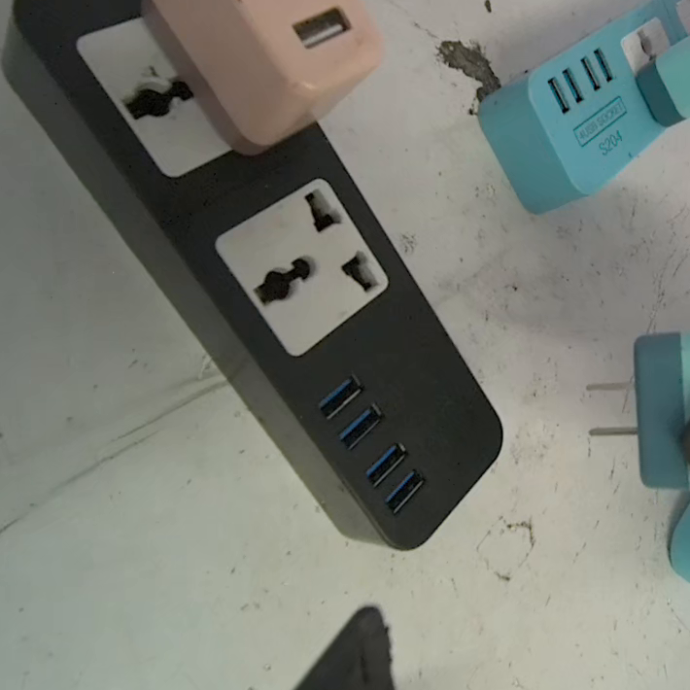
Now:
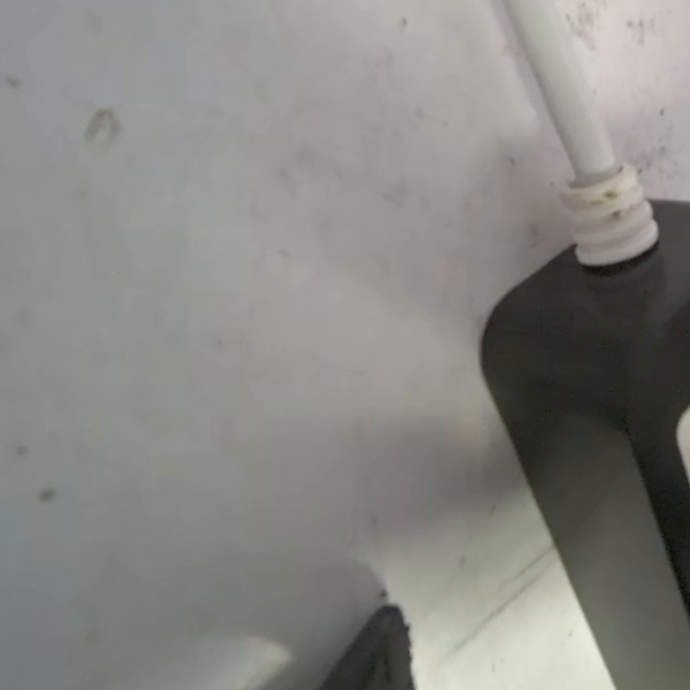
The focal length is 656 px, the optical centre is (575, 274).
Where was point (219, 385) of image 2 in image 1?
out of view
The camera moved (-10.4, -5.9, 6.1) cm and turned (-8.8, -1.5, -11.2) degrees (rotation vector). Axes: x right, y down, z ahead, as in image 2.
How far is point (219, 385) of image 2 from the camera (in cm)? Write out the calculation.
Same point in image 1: out of view, so can't triangulate
Estimated depth ≈ 7.9 cm
